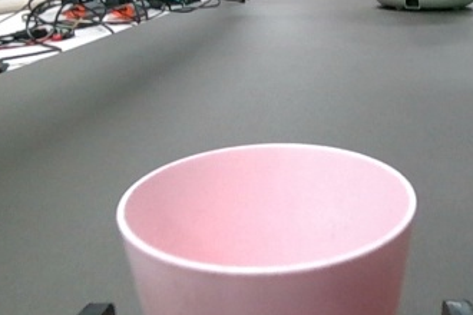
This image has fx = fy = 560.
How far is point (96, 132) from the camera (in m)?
0.456
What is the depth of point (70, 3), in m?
1.341
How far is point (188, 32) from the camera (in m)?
1.001
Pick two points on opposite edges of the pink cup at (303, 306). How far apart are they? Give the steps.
Actual size ≈ 6.1 cm
Opposite edges: (142, 306), (396, 306)
Size in pixels = 396 - 142 = 254 px
